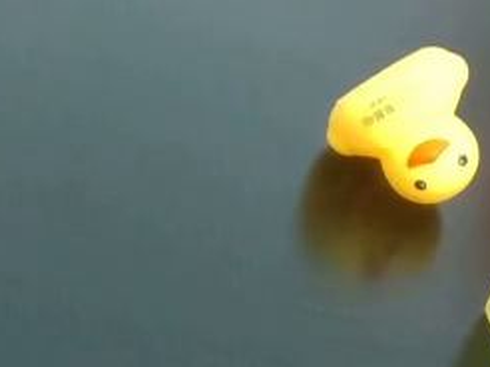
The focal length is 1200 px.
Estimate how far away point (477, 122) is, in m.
0.465
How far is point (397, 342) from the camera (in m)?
0.352
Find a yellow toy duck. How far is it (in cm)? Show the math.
Position in the image: (395, 120)
Endpoints: (366, 81), (479, 159)
Apparent size = √((479 - 366)² + (159 - 81)²) = 137 px
Real size ≈ 4.5 cm
Distance from the camera = focal length · real size / apparent size = 1200 · 4.5 / 137 = 39.4 cm
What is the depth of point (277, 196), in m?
0.397
